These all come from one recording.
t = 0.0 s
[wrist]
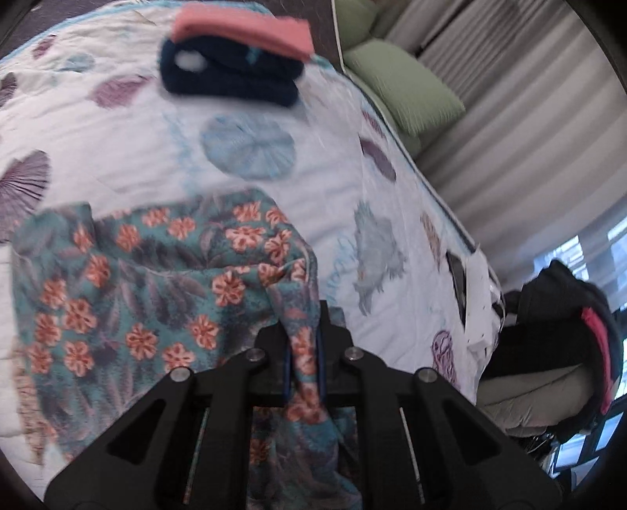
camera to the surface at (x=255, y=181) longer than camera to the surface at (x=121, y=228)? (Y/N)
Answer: Y
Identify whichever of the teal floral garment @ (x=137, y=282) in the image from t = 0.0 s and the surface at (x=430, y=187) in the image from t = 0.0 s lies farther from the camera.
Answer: surface at (x=430, y=187) in the image from t = 0.0 s
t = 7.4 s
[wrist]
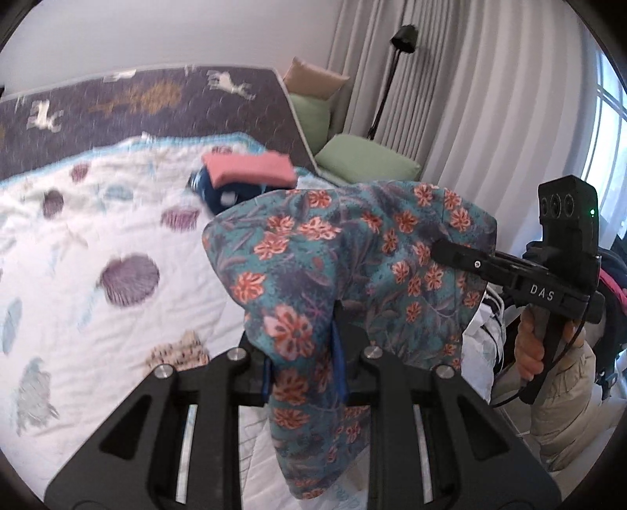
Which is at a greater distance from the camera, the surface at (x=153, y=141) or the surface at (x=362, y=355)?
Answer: surface at (x=153, y=141)
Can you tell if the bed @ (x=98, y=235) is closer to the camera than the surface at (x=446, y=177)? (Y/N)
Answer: Y
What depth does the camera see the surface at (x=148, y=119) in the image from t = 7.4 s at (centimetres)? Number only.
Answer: 75.7
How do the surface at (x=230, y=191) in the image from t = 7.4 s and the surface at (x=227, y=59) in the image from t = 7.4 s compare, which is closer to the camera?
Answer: surface at (x=230, y=191) in the image from t = 7.4 s
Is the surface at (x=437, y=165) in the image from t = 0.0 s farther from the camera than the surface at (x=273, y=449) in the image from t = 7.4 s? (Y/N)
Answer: Y
